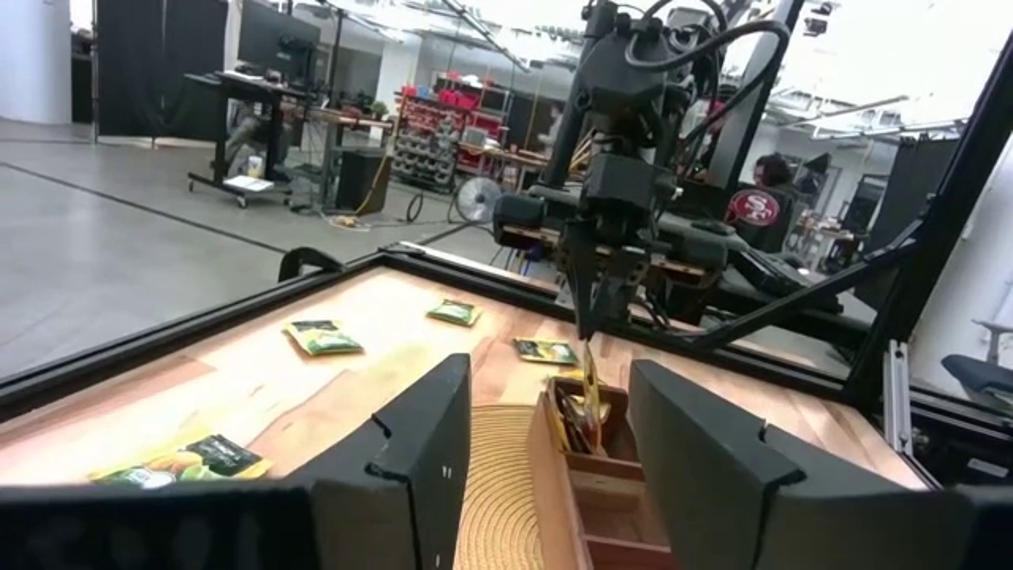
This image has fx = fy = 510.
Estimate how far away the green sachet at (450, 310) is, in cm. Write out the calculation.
Actual size ≈ 5.4 cm
Endpoints: (436, 307), (477, 317)
Size in the image = sqrt((477 - 436)^2 + (317 - 307)^2) = 42 px
Depth = focal length * actual size / size in the image = 510 * 5.4 / 42 = 65.6 cm
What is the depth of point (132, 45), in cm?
354.8
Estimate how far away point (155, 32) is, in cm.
358.6
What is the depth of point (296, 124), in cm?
376.9
